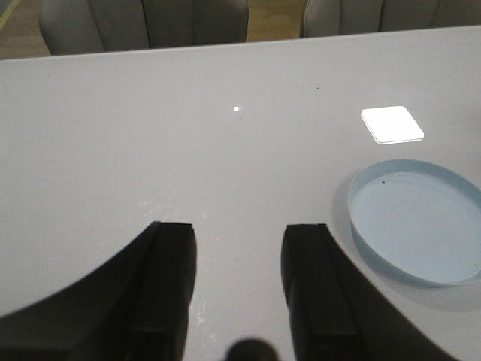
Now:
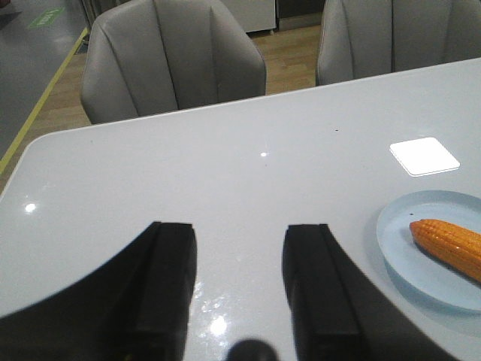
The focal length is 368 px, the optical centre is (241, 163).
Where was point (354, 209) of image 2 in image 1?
[327, 173]
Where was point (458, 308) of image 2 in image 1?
[420, 280]
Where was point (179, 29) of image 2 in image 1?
out of view
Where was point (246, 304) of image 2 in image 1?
[209, 262]
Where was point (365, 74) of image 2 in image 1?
[351, 31]
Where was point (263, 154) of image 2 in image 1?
[238, 107]
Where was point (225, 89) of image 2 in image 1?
[203, 32]
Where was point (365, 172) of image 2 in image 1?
[342, 135]
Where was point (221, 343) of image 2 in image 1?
hidden
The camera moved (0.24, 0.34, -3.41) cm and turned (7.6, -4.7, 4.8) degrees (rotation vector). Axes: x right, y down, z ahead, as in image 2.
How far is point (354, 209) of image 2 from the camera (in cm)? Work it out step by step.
Same point in image 1: (327, 173)
Lens distortion: small
Corrected for the turn = (327, 173) rotated by (-7.6, 4.7, -4.8) degrees = (363, 214)
Parallax in x = 363 - 354 = 9 px, too small to triangulate
Depth ~ 54.1 cm
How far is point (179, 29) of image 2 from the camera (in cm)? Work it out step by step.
Same point in image 1: out of view, so can't triangulate
Depth ~ 102.1 cm
